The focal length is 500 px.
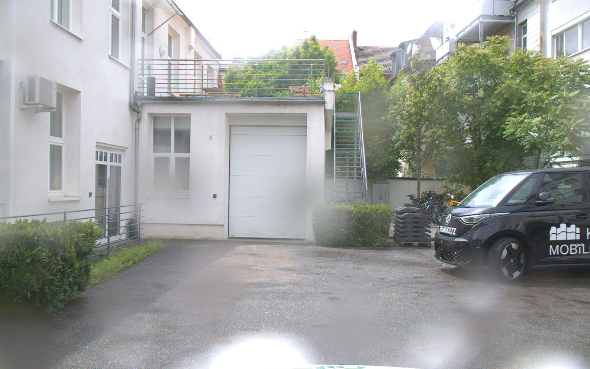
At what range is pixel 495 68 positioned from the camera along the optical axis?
20649 millimetres

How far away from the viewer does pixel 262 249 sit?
1166cm

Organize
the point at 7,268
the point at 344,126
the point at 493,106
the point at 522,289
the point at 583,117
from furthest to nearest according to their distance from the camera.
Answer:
the point at 344,126, the point at 493,106, the point at 583,117, the point at 522,289, the point at 7,268

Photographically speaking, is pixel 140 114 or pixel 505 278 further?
pixel 140 114

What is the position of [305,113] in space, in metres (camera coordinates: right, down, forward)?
(0.17, -1.93, 14.82)

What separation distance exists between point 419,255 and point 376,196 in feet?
45.4

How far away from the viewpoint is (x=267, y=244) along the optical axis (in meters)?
12.6

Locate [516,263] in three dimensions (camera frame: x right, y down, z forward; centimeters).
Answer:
(366, 132, 838)

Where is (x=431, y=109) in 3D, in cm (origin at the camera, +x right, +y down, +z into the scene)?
(552, -286, 2079)

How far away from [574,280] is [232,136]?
10232 mm

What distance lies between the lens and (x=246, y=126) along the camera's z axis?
15515mm

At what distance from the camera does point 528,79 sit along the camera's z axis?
2054 cm

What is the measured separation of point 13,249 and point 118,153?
9.72 meters

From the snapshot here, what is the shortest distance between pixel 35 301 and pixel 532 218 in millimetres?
7425

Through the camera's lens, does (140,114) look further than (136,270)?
Yes

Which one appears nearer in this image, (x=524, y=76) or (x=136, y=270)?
(x=136, y=270)

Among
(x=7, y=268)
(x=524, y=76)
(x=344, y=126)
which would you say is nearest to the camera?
(x=7, y=268)

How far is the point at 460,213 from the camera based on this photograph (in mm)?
9036

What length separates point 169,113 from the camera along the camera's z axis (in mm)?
15066

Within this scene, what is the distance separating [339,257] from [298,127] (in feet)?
19.1

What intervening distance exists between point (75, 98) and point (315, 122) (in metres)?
6.47

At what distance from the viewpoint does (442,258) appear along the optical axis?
30.9 ft

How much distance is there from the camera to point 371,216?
496 inches
